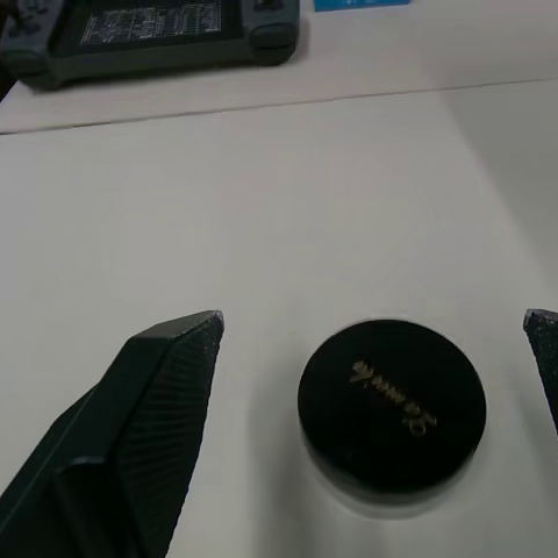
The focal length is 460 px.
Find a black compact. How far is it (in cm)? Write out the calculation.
Location: (392, 401)
Endpoints: (326, 342), (456, 471)
Apparent size = sqrt((456 - 326)^2 + (471 - 342)^2) = 183 px
True size: about 4.8 cm
Distance from the camera = focal length * true size / apparent size = 460 * 4.8 / 183 = 12.1 cm
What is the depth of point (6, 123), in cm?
27.7
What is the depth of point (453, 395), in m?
0.12
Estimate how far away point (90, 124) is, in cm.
27.4
